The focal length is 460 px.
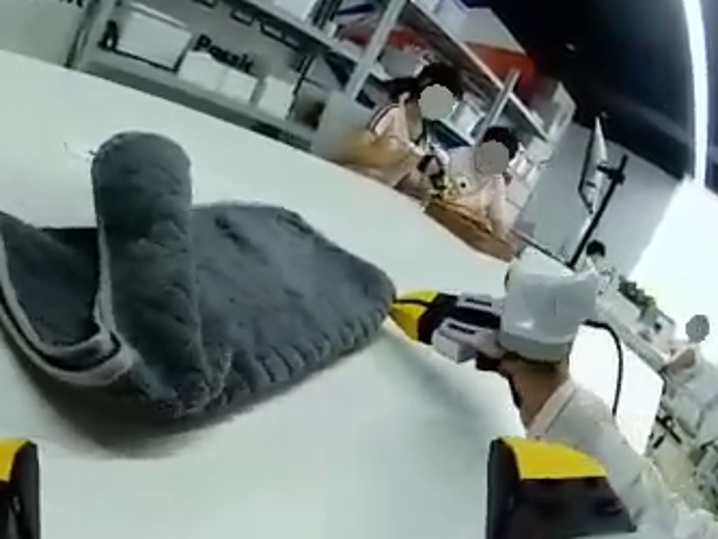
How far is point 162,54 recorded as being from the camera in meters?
2.054

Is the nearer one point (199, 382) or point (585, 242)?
point (199, 382)

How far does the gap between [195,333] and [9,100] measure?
20.43 inches

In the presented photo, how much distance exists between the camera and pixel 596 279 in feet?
1.066

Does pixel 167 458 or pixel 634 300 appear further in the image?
pixel 634 300

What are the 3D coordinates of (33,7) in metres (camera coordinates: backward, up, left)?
(-1.704, 1.440, 1.686)

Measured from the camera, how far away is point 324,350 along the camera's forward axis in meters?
0.310

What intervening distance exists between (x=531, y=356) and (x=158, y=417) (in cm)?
27.6

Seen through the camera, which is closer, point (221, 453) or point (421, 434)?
point (221, 453)

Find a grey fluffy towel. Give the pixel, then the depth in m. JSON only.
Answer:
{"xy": [186, 294], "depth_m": 0.217}

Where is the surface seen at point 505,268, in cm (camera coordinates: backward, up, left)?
(-145.2, 0.0, -48.5)

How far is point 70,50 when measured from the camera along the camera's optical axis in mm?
1984

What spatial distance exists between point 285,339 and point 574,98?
6312 millimetres

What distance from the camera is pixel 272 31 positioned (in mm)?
2743

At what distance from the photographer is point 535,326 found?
0.336m

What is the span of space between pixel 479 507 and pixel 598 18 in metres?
4.173

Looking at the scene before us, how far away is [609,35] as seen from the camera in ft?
10.836

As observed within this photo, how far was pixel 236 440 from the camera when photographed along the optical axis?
0.714 feet
